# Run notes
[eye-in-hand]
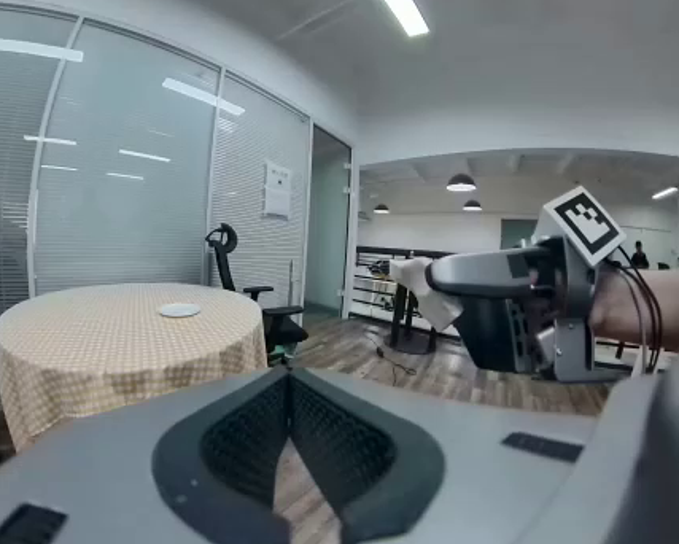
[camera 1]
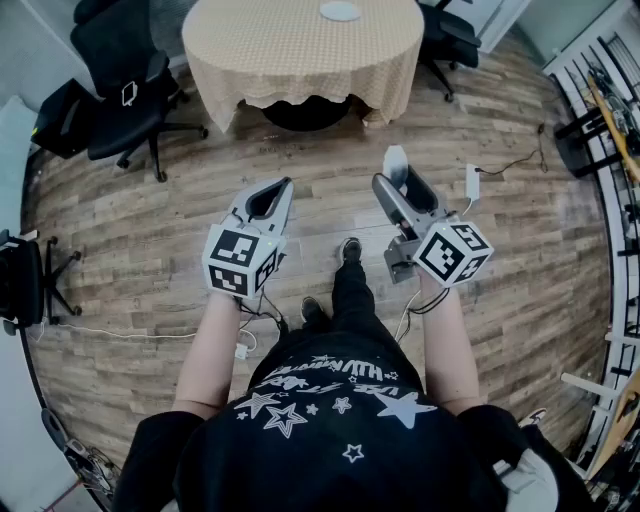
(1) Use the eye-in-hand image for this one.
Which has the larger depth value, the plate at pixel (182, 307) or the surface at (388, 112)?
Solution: surface at (388, 112)
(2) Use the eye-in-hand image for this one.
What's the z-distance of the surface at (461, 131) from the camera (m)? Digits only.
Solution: 2.48
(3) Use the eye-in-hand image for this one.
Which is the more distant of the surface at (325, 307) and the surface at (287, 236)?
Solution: surface at (325, 307)
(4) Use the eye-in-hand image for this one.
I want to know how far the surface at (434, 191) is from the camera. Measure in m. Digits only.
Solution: 4.90
